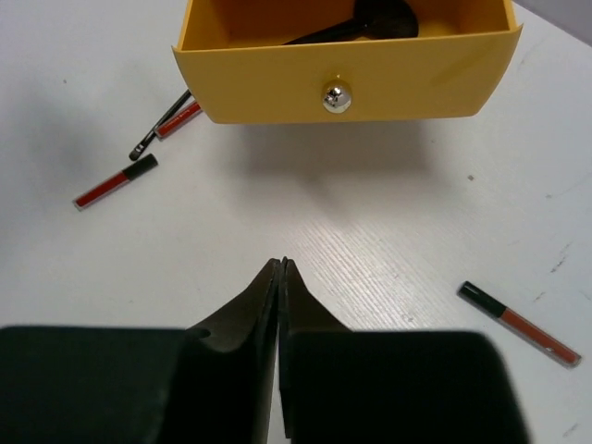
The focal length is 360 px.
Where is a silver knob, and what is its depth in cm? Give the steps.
Location: (338, 97)
Edge pixels: (337, 84), (337, 113)
Apparent size = 113 − 84 = 29 px
True size ≈ 1.9 cm
Distance = focal length × true size ÷ apparent size = 360 × 1.9 ÷ 29 = 23.6 cm
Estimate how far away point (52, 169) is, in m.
0.441
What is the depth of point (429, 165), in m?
0.377
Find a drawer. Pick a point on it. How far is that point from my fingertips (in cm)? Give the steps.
Where the fingertips would meet: at (280, 267), depth ≈ 14.9 cm
Drawer: at (442, 73), depth ≈ 24.1 cm
Ahead = object depth − fingertip depth = 24.1 − 14.9 = 9.2 cm
Right of the fingertips ≈ 10.5 cm
Down from the fingertips ≈ -12.0 cm
Distance = √(ahead² + right² + down²) = √(9.2² + 10.5² + (-12.0)²) = 18.4 cm
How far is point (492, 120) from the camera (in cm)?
38.5
